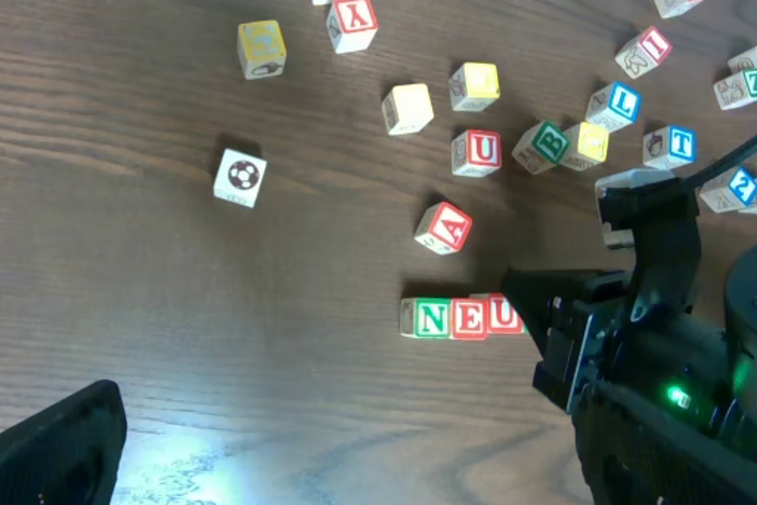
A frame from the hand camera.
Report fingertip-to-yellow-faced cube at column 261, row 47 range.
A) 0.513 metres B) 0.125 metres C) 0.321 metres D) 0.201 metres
C
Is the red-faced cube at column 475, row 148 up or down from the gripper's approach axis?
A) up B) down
B
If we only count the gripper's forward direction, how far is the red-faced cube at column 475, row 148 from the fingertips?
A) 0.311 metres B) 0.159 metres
A
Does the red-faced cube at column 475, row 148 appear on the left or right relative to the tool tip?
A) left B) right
B
